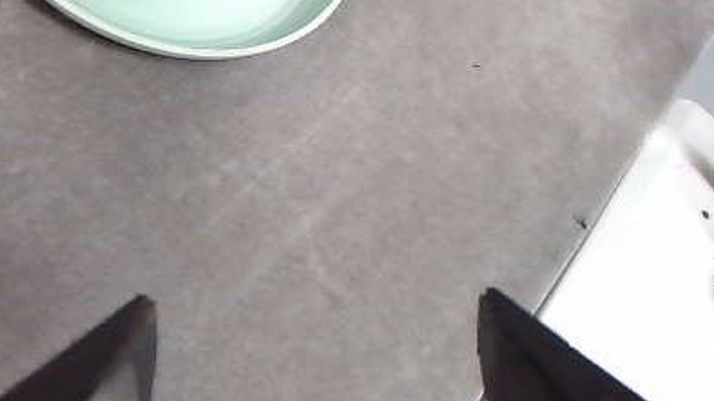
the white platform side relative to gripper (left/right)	right
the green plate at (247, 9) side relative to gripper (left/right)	left
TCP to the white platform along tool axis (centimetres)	28.1
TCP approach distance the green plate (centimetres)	31.0
